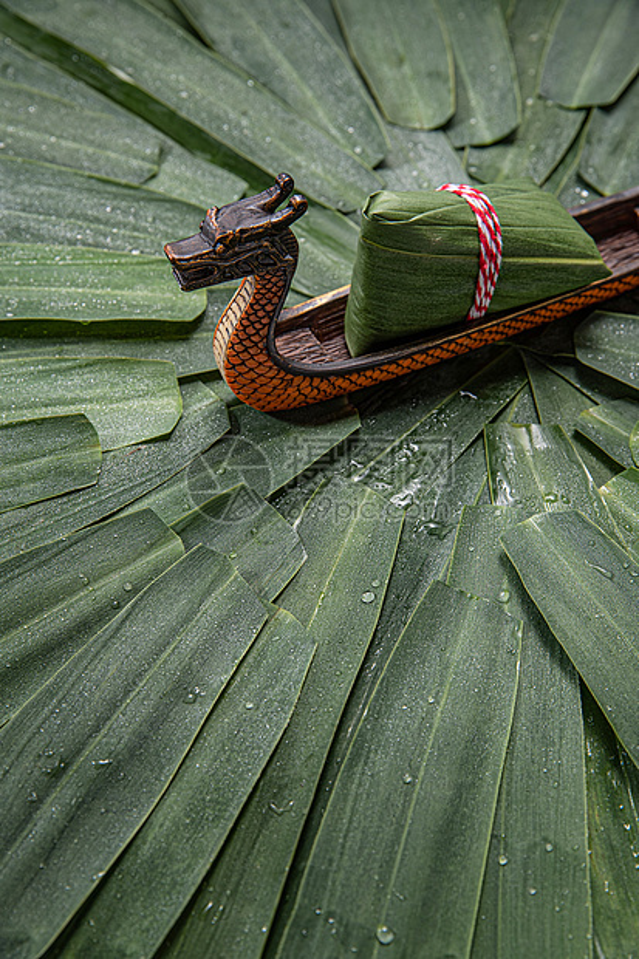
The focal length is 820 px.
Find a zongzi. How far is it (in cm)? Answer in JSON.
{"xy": [447, 260], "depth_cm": 28.6}
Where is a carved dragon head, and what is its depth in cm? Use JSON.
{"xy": [239, 238], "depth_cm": 25.6}
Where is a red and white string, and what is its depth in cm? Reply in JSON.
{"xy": [485, 245], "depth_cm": 29.0}
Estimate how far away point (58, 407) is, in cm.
28.7
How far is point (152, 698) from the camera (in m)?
0.233
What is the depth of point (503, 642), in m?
0.248
